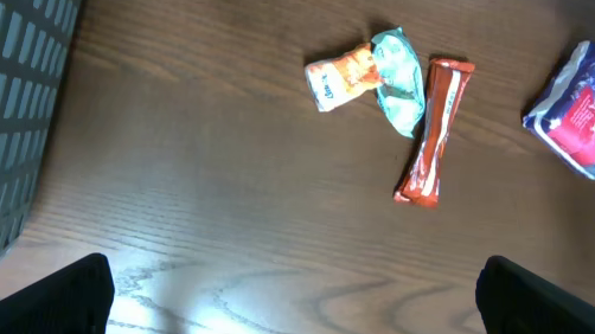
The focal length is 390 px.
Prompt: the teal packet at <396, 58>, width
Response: 42 millimetres

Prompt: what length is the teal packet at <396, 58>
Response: 113 millimetres

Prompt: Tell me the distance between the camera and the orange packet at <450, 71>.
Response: 446 millimetres

